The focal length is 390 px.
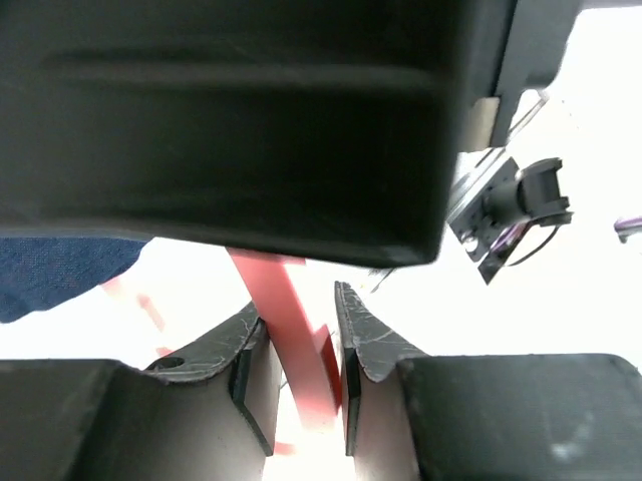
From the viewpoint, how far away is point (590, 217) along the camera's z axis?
0.731 m

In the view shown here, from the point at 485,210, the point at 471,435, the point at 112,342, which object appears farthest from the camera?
the point at 485,210

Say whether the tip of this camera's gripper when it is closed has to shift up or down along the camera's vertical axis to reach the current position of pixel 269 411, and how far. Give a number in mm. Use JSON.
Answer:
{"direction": "down", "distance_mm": 30}

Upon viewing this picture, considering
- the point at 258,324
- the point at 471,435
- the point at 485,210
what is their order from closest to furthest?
the point at 471,435, the point at 258,324, the point at 485,210

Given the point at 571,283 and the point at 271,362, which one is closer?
the point at 271,362

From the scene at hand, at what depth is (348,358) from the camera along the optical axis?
3.17 inches

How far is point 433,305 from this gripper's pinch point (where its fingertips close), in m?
0.416

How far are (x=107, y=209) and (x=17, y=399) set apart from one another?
3.7 cm

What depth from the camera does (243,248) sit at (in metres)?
0.063

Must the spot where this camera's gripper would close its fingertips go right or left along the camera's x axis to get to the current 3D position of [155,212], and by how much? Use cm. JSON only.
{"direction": "left", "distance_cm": 2.1}

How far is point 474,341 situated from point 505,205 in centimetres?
19.9

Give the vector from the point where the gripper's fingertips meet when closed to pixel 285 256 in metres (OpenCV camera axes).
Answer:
(0.000, -0.015, -0.087)

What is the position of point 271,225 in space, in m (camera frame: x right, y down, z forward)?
(-0.008, -0.003, 0.061)

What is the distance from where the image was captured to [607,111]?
0.711m

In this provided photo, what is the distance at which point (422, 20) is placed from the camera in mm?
46

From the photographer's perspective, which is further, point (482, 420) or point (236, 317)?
point (236, 317)

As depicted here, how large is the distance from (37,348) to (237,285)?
17.7cm

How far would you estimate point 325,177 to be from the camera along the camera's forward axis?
2.37 inches

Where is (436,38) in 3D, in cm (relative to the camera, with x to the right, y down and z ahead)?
(1.3, -2.4, 4.5)

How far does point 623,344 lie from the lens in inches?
28.71

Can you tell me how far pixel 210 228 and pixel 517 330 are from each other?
63.7cm

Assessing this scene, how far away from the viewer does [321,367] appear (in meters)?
0.114

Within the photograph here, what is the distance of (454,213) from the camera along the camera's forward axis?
569mm

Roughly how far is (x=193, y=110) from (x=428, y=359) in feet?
0.147

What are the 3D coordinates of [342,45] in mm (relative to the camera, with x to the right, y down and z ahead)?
(2, -26, 51)

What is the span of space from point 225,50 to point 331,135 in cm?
1.8

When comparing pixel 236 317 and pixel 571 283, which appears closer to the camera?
pixel 236 317
